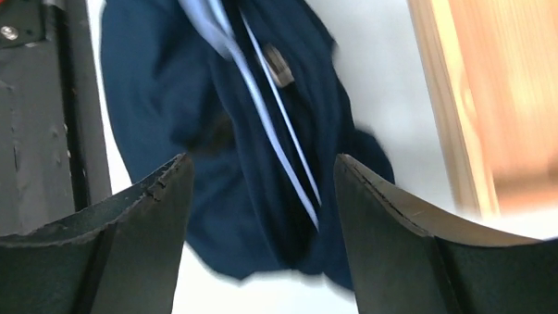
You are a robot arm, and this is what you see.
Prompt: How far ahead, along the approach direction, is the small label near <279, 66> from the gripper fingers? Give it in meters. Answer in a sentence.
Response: The gripper's remaining advance to be level with the small label near <279, 66> is 0.148 m.

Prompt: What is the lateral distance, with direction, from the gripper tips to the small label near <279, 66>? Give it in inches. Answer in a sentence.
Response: Lining my fingers up with the small label near <279, 66> takes a sideways move of 0.5 in right.

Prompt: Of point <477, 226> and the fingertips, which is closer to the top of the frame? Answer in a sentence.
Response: The fingertips are nearer the top of the frame than point <477, 226>.

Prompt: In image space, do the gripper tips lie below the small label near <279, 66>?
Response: Yes.

